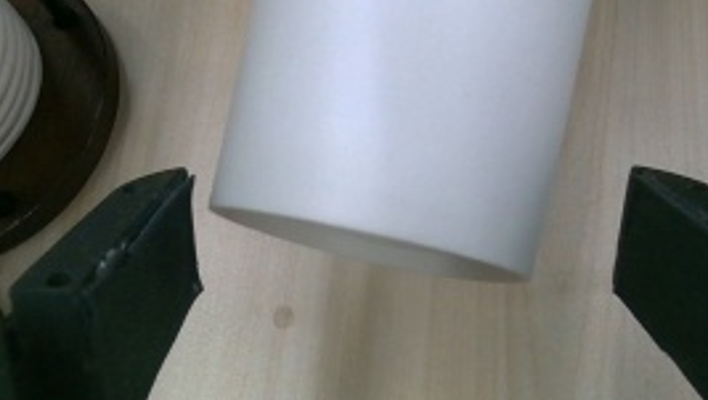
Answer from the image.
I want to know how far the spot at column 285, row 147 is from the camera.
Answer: 7.8 centimetres
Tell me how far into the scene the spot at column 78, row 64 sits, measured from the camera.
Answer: 18.4 centimetres
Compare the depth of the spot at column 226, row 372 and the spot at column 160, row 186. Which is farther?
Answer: the spot at column 226, row 372
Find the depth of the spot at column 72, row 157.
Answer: 17.6 centimetres
